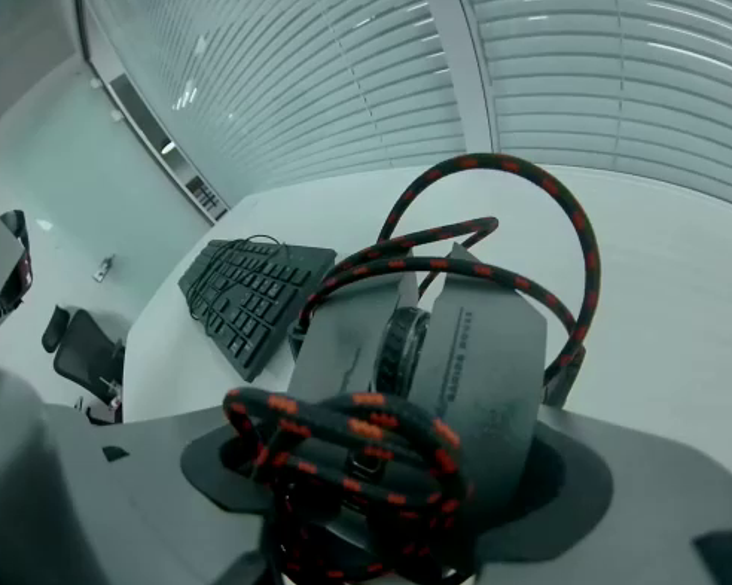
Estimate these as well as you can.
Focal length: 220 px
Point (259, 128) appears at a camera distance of 49.2 cm.
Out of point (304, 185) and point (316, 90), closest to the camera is point (316, 90).
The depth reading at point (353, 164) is 45.0 cm.
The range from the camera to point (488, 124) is 23.7 cm.
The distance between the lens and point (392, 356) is 9.6 cm.
